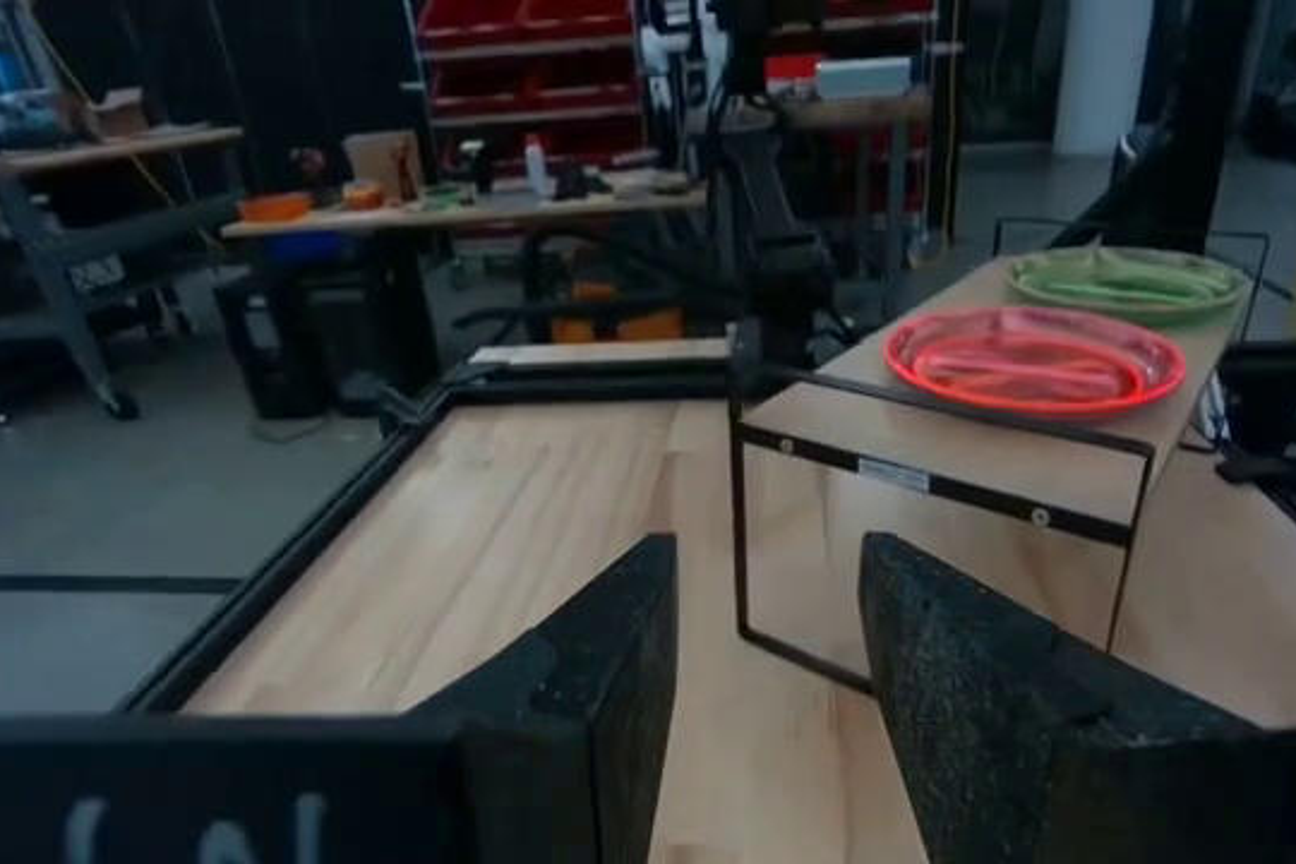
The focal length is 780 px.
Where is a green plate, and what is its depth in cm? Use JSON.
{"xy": [1150, 286], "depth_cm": 54.5}
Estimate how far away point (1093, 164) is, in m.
4.862
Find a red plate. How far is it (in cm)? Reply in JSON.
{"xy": [1059, 363], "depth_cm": 44.0}
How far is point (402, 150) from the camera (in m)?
3.246
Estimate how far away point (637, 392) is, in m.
0.830
